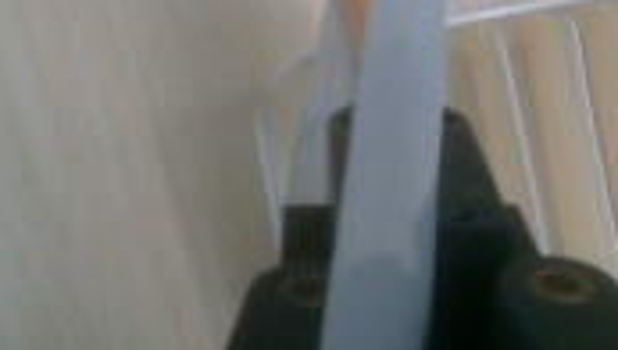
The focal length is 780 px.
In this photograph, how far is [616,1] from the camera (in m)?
0.279

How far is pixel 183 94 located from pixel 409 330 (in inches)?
10.52

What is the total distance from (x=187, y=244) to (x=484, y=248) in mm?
265

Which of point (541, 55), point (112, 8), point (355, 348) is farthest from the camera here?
point (112, 8)

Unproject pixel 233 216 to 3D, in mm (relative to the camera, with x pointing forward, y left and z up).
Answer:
(335, 32, -17)

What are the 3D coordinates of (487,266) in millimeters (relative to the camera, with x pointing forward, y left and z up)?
(81, -18, -9)

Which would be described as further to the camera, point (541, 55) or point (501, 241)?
point (541, 55)

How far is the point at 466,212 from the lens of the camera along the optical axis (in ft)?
0.281

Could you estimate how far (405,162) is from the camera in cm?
8.0

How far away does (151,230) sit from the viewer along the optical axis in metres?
0.335

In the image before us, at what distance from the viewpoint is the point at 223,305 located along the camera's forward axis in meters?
0.338

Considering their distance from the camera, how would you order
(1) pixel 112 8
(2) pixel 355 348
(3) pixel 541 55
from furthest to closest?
(1) pixel 112 8, (3) pixel 541 55, (2) pixel 355 348

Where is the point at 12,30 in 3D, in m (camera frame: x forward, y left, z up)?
(0.327, 0.126, 0.062)

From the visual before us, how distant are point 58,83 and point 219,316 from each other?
0.120 meters

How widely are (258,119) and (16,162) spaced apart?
0.343ft

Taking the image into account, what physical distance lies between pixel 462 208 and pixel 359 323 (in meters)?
0.020

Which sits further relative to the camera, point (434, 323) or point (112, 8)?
point (112, 8)

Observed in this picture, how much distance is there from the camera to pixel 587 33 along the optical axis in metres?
0.290

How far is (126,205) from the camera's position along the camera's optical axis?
33.4 centimetres

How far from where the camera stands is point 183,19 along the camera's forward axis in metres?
0.328

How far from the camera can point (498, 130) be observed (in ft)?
1.046

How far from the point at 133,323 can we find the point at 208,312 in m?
0.032

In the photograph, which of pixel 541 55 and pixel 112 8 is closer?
pixel 541 55
